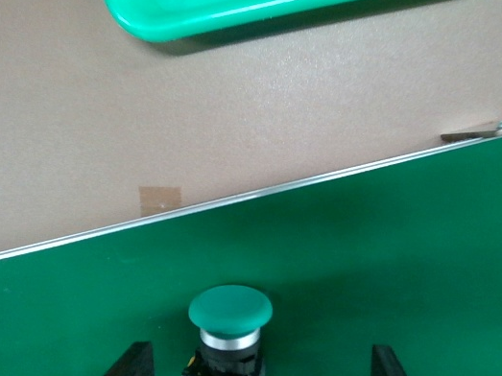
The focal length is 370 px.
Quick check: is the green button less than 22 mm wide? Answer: no
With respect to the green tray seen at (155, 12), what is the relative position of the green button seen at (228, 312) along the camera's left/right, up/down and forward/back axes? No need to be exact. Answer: right 52 mm / down 166 mm / back 45 mm
